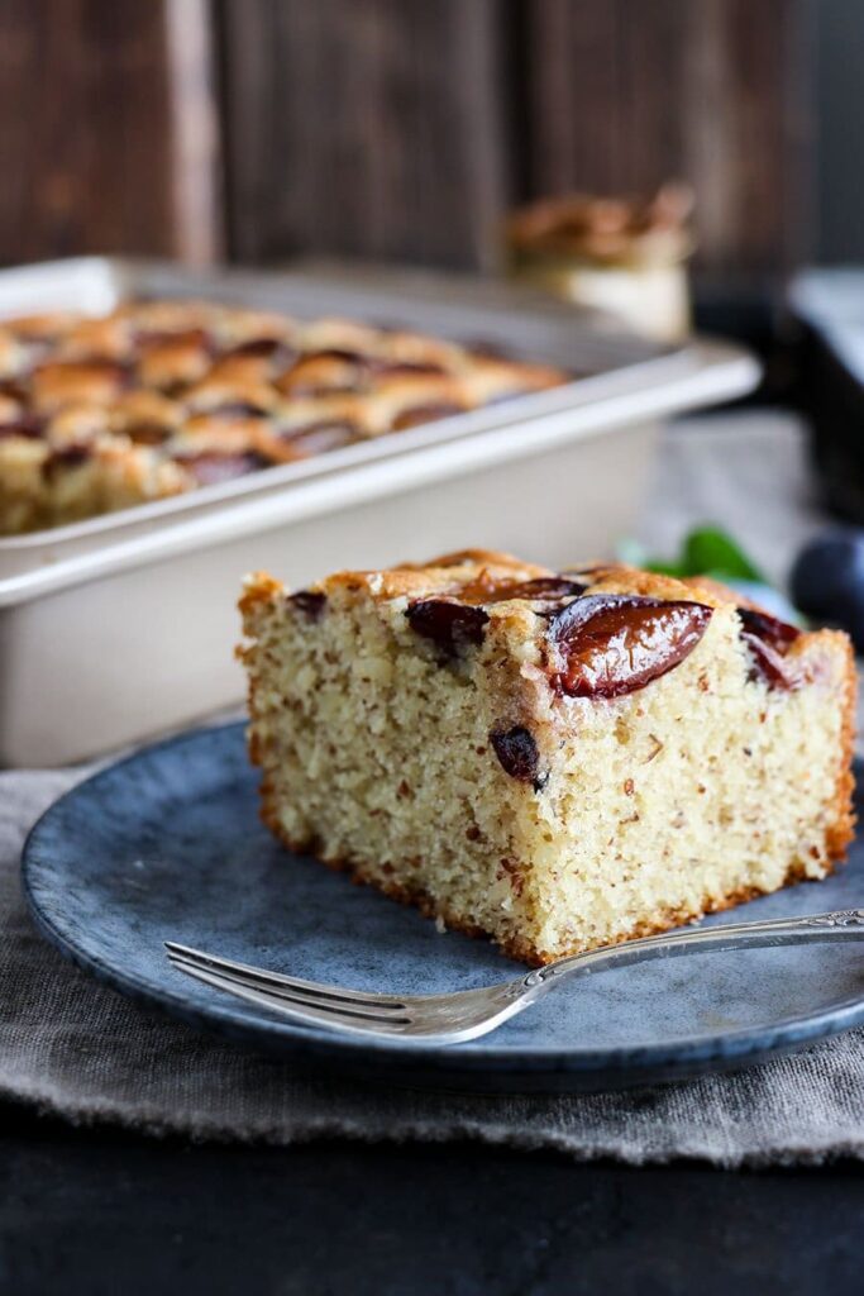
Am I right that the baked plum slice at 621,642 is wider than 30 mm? No
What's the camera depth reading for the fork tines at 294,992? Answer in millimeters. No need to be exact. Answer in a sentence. The depth of the fork tines at 294,992 is 468 mm.
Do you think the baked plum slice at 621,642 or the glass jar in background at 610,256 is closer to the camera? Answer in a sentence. From the camera's viewpoint, the closer of the baked plum slice at 621,642 and the glass jar in background at 610,256 is the baked plum slice.
